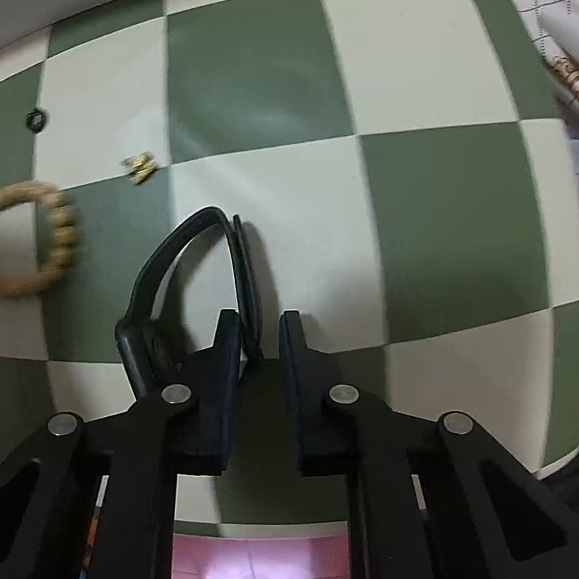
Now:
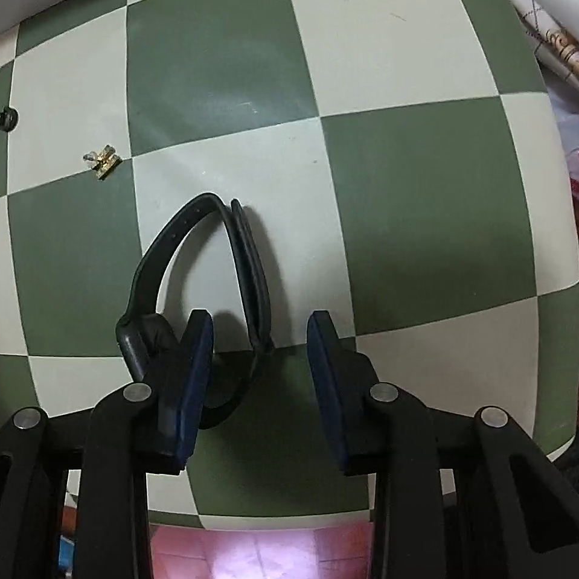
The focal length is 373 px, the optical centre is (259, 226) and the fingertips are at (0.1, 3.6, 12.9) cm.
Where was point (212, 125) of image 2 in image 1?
[253, 137]
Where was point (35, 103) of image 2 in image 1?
[67, 106]
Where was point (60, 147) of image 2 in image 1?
[93, 151]
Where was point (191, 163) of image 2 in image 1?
[231, 174]
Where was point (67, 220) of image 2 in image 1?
[99, 224]
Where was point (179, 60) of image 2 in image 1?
[220, 72]
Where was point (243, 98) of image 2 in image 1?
[283, 114]
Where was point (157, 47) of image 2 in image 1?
[196, 59]
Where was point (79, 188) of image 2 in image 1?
[114, 192]
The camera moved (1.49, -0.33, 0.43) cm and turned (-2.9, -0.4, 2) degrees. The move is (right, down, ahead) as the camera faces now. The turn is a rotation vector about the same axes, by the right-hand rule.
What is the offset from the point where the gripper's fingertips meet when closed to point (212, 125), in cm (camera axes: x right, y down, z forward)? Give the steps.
In image 1: (253, 137)
Lens distortion: small
Without the rotation = (253, 137) rotated by (2.9, 0.4, -2) degrees = (252, 117)
Parallax in x = 252 − 212 = 40 px
Pixels from centre = 252 − 259 = -7 px
Depth = (focal length × move right − pixels from centre × move ahead) / parallax = (373 × 1.49 − (-7) × 0.43) / 40 = (555.77 − (-3.01)) / 40 = 558.78 / 40 = 14.0 cm
Right of the camera = (x − centre x) × depth / focal length = (212 − 259) × 14.0 / 373 = -1.8 cm
Down from the camera = (y − centre y) × depth / focal length = (125 − 226) × 14.0 / 373 = -3.8 cm
From the fingertips = (right, down, depth) − fingertips = (-1.8, -3.8, 14.0) − (0.1, 3.6, 12.9) = (-1.9, -7.4, 1.1) cm
Between the fingers? no
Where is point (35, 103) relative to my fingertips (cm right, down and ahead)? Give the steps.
In image 1: (67, 106)
Lens distortion: too large to triangulate
Estimated depth ≈ 15.6 cm
Right of the camera ≈ -11.3 cm
Down from the camera ≈ -6.2 cm
From the fingertips = (right, down, depth) − fingertips = (-11.3, -6.2, 15.6) − (0.1, 3.6, 12.9) = (-11.4, -9.8, 2.7) cm
Between the fingers? no
